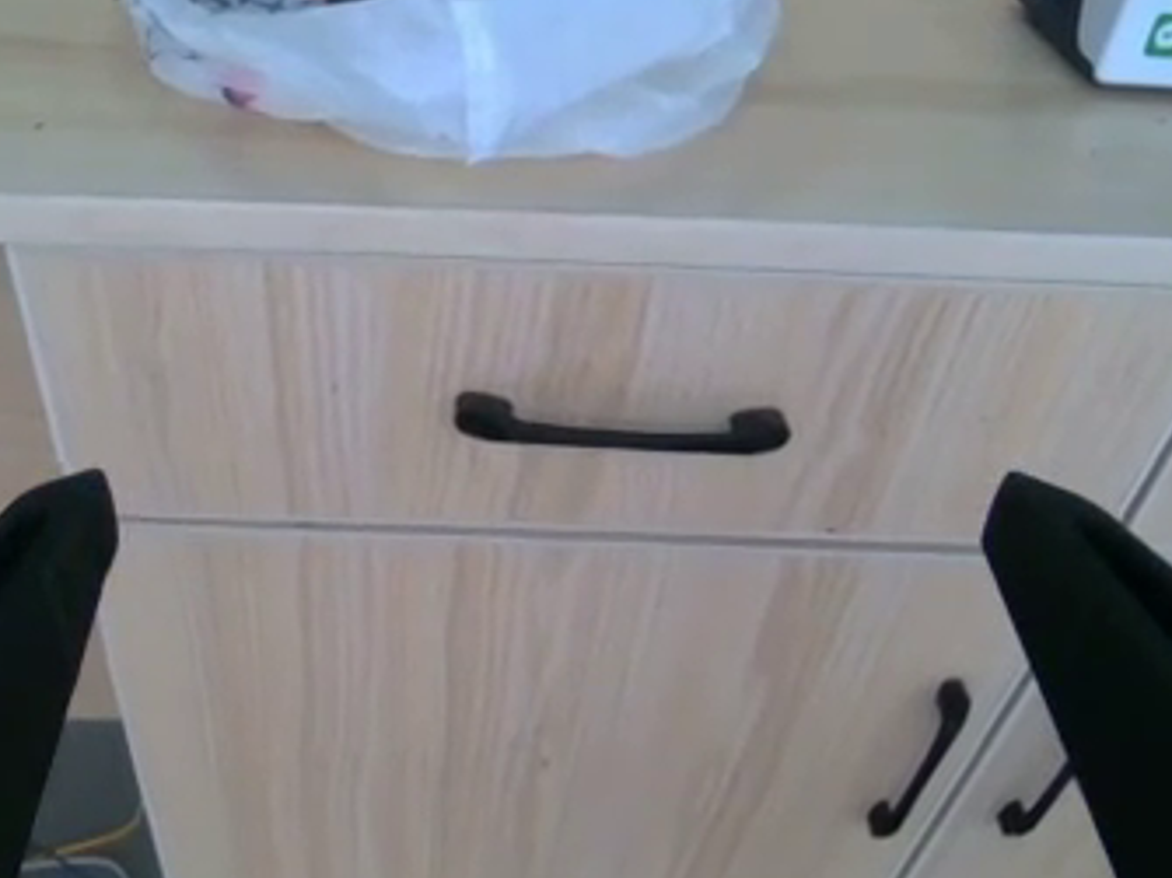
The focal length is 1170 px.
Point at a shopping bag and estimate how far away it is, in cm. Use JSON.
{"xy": [512, 43], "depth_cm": 35.5}
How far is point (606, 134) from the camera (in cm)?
41.9
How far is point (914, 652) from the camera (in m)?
0.561
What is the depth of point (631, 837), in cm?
67.3
